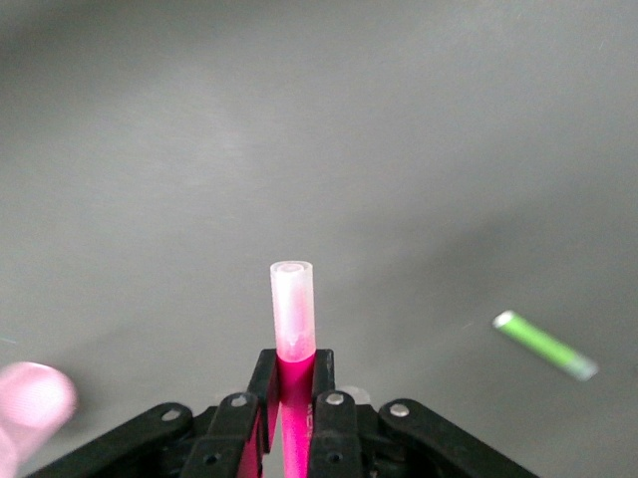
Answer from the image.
Query: Which of the spot at pixel (140, 426) or the spot at pixel (160, 125) is the shorter distance from the camera?
Result: spot at pixel (140, 426)
Query: Tell me the distance from the camera to the spot at pixel (572, 274). Measure in mm. Digits only.
Result: 427
Query: Point to a pink marker, then give the depth in mm.
Result: (293, 398), 143 millimetres
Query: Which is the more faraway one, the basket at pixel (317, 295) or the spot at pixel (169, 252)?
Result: Not in view.
